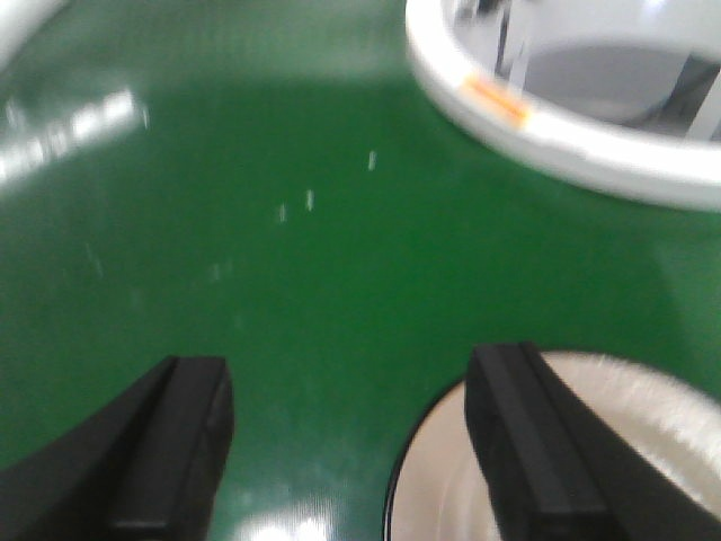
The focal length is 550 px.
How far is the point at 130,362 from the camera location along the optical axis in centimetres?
41.0

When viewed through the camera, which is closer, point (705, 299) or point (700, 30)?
point (705, 299)

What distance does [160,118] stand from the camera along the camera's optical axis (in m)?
0.584

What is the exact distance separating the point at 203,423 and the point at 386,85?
54.5 centimetres

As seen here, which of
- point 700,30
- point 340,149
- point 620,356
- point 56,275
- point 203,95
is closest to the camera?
point 620,356

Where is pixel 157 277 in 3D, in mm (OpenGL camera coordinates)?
(-153, -26, -456)

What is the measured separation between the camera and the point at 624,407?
0.326m

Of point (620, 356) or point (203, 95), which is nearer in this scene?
point (620, 356)

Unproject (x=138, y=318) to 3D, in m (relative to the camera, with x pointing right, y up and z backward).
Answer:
(-0.160, -0.056, -0.433)

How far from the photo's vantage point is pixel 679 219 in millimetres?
457

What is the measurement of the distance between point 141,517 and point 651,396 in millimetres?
327

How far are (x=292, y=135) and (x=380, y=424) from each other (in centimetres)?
30.2

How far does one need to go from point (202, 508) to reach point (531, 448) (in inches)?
2.11

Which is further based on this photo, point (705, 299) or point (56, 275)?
point (56, 275)

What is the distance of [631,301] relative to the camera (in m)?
0.415

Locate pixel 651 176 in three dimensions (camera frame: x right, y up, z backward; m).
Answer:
(0.243, 0.055, -0.443)

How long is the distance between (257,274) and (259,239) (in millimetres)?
37

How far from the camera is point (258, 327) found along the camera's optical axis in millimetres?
421

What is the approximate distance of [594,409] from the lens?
0.328m

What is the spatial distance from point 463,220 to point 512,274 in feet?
0.211

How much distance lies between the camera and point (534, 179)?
49.6 centimetres

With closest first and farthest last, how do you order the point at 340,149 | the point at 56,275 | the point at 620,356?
1. the point at 620,356
2. the point at 56,275
3. the point at 340,149

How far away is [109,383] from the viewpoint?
15.77 inches
